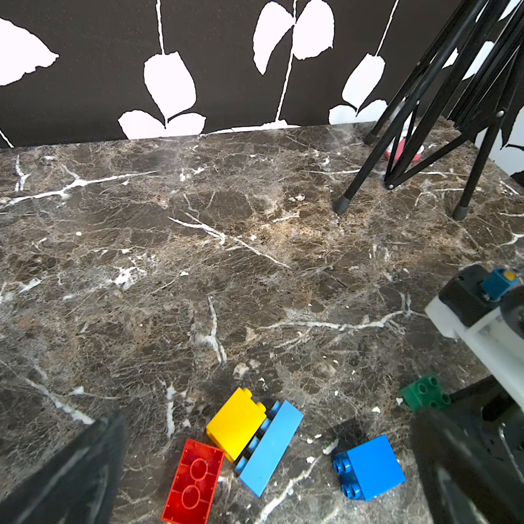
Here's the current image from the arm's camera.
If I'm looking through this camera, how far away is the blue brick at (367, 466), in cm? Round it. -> 23 cm.
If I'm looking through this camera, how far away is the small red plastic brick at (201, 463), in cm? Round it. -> 23 cm.
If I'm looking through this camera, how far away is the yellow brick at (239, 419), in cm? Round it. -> 24 cm.
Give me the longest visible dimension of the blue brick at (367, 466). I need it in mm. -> Around 49 mm long.
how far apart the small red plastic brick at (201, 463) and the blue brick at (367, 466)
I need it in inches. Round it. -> That's roughly 5 in.
